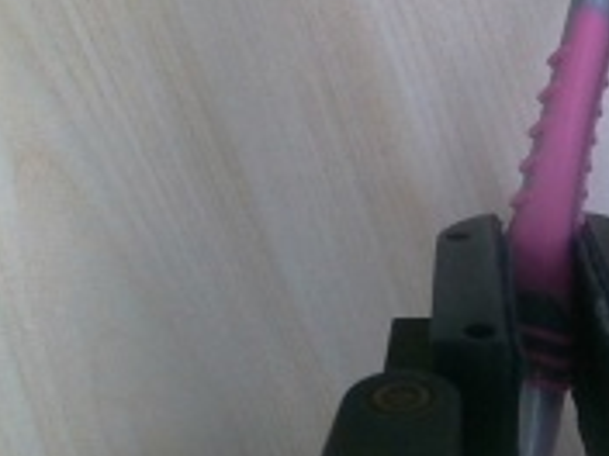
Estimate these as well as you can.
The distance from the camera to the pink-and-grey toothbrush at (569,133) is three inches.
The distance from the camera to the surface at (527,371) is four inches.
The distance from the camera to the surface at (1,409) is six inches.
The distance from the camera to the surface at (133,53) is six inches.
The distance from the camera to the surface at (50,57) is six inches.
